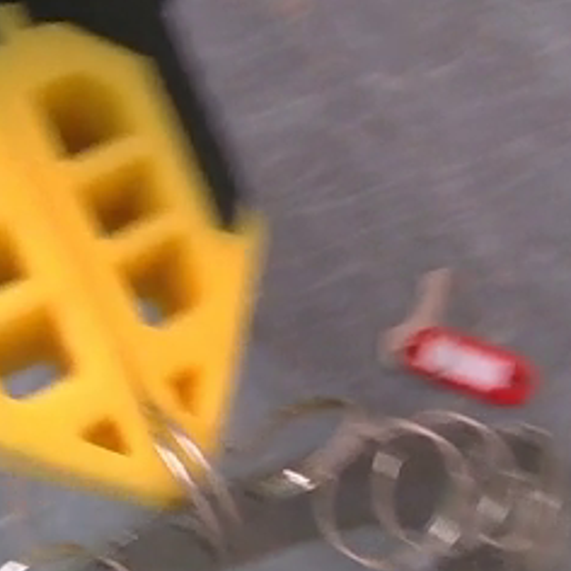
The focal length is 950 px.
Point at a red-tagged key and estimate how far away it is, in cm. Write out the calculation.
Position in the image: (458, 361)
Opposite edges: (407, 339), (530, 390)
Size in the image = √((530 − 407)² + (390 − 339)²) = 133 px
Real size ≈ 4.9 cm
Depth = focal length × real size / size in the image = 950 × 4.9 / 133 = 35.0 cm
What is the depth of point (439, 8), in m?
0.510
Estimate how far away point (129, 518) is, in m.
0.303
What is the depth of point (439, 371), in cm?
34.7
